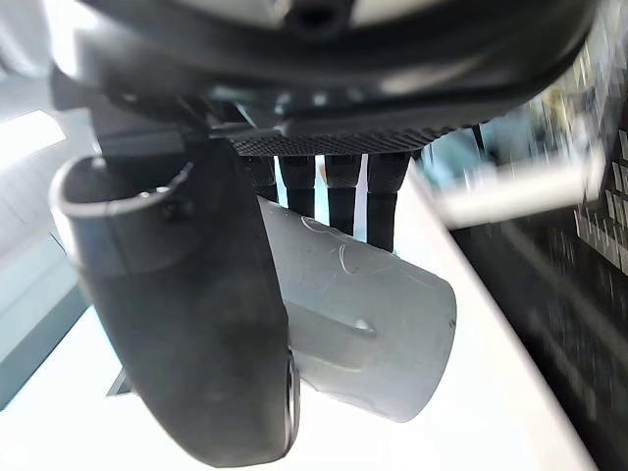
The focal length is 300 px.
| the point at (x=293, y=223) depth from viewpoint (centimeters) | 10.0 |
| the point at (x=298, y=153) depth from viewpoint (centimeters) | 7.8 |
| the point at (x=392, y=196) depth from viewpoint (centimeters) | 13.7 |
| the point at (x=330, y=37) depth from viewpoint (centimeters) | 4.1 |
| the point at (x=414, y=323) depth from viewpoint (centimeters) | 9.2 |
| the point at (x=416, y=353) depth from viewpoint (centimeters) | 8.9 |
